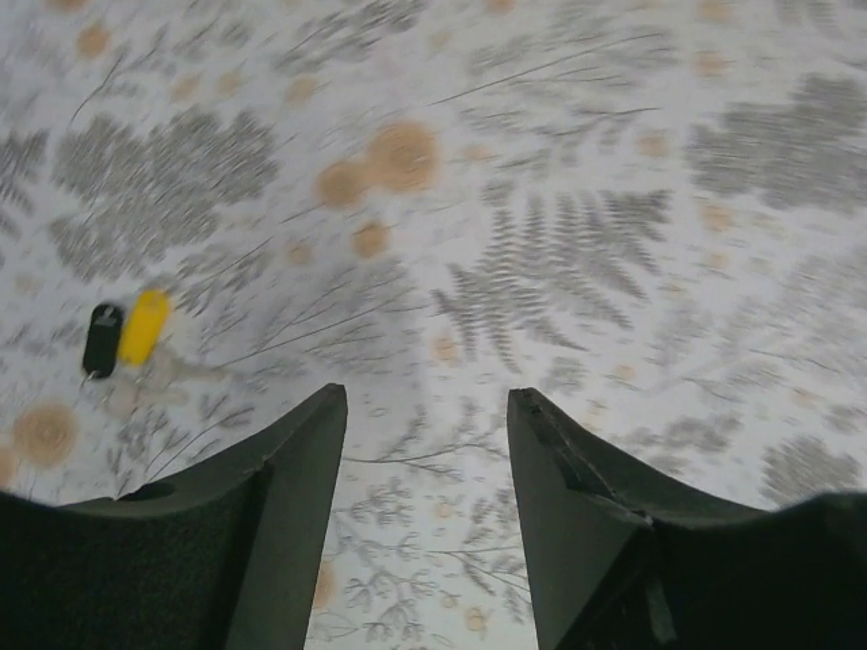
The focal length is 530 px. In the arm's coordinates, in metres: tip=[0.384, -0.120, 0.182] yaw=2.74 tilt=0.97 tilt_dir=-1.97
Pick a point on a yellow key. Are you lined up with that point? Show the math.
Yellow key: at (142, 325)
Going straight down, the gripper lands at: (427, 388)
Error right in the picture: about -0.175 m
Error up in the picture: about 0.038 m
Picture right, in the arm's axes = (cos(yaw), sin(yaw)) = (cos(2.74), sin(2.74)) = (-0.920, 0.391)
Picture up, in the arm's axes = (-sin(yaw), cos(yaw)) = (-0.391, -0.920)
Move = error right * picture right + error up * picture up = -0.175 * (-0.920, 0.391) + 0.038 * (-0.391, -0.920) = (0.146, -0.103) m
Goal = tip + move = (0.384, -0.120) + (0.146, -0.103) = (0.530, -0.223) m
Distance to move = sqrt(0.146^2 + (-0.103)^2) = 0.179 m
Lined up (within 0.02 m)? 0.179 >= 0.02, so no
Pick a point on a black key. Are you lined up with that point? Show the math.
Black key: at (102, 339)
Going straight down, the gripper lands at: (427, 388)
Error right in the picture: about -0.200 m
Error up in the picture: about 0.029 m
Picture right, in the arm's axes = (cos(yaw), sin(yaw)) = (cos(2.74), sin(2.74)) = (-0.920, 0.391)
Picture up, in the arm's axes = (-sin(yaw), cos(yaw)) = (-0.391, -0.920)
Move = error right * picture right + error up * picture up = -0.200 * (-0.920, 0.391) + 0.029 * (-0.391, -0.920) = (0.173, -0.105) m
Goal = tip + move = (0.384, -0.120) + (0.173, -0.105) = (0.557, -0.225) m
Distance to move = sqrt(0.173^2 + (-0.105)^2) = 0.202 m
Lined up (within 0.02 m)? 0.202 >= 0.02, so no
